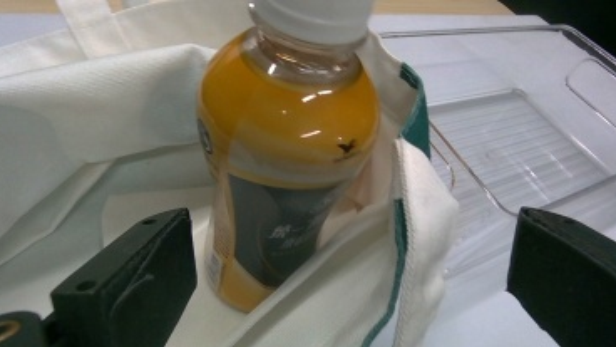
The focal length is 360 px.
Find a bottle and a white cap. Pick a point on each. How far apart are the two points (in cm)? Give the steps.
Bottle: pixel (288, 98), depth ≈ 9.7 cm
White cap: pixel (320, 20), depth ≈ 8.4 cm
Gap in the image plane ≈ 1.6 cm
Depth gap = 9.7 − 8.4 = 1.3 cm
Total distance = √(gap in the image plane² + depth gap²) = √(1.6² + 1.3²) = 2.1 cm
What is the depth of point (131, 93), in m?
0.15
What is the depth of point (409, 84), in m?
0.14
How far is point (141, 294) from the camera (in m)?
0.07
